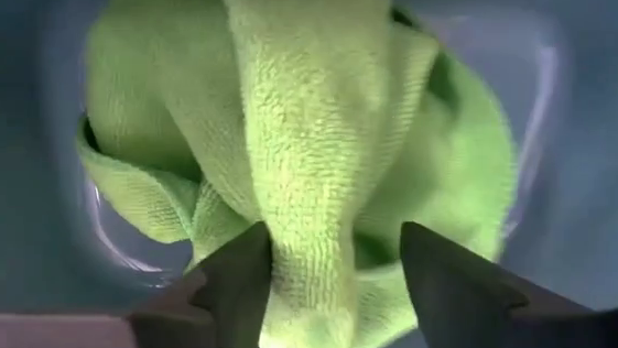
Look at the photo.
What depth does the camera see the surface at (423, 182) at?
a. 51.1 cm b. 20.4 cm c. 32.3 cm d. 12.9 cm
d
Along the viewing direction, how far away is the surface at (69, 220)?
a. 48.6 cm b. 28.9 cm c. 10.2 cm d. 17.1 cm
d
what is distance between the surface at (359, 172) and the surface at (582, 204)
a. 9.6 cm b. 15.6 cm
b
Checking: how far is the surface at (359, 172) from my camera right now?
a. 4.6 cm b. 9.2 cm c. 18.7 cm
b
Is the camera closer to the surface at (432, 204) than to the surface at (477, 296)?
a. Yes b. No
b
